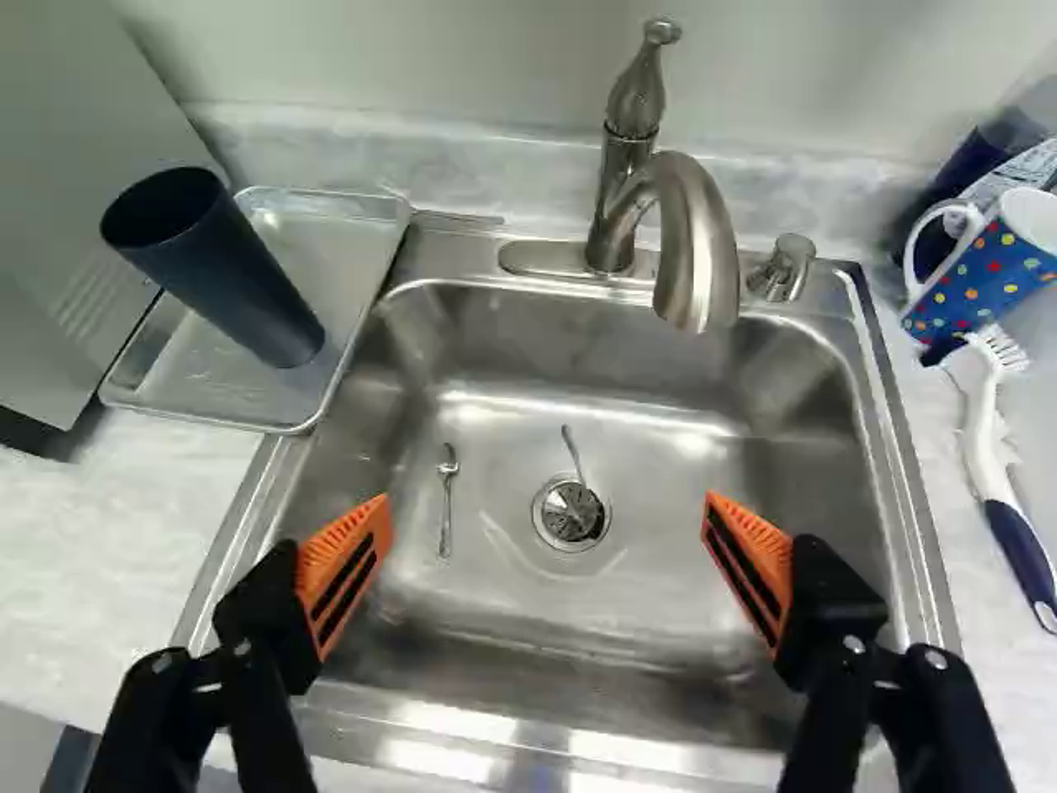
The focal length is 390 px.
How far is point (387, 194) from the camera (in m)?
0.512
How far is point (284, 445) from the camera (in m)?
0.381
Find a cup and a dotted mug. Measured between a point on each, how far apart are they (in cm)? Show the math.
Cup: pixel (255, 301), depth ≈ 33.6 cm
Dotted mug: pixel (955, 289), depth ≈ 37.6 cm
Offset across the image ≈ 65.1 cm
Depth offset = 37.6 - 33.6 = 4.0 cm
Straight-line distance = √(offset across the image² + depth offset²) = √(65.1² + 4.0²) = 65.2 cm
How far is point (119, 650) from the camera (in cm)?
30.6
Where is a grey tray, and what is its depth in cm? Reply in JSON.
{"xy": [182, 370], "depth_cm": 41.2}
